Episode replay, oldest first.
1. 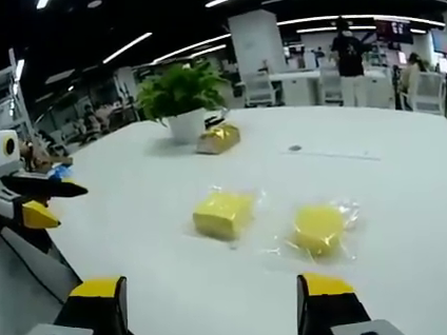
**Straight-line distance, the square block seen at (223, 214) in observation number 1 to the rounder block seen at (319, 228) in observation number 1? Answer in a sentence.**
Between the square block seen at (223, 214) in observation number 1 and the rounder block seen at (319, 228) in observation number 1, the distance is 153mm.

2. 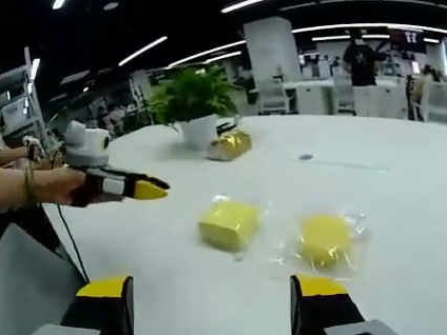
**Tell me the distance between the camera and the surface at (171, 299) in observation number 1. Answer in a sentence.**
In camera coordinates, the surface at (171, 299) in observation number 1 has a depth of 264mm.

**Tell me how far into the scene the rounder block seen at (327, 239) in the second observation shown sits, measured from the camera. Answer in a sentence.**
The range from the camera to the rounder block seen at (327, 239) in the second observation shown is 272mm.

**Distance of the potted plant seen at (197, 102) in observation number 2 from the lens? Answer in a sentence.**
In camera coordinates, the potted plant seen at (197, 102) in observation number 2 has a depth of 816mm.

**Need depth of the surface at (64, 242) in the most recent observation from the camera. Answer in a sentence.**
The scene depth at the surface at (64, 242) in the most recent observation is 444mm.

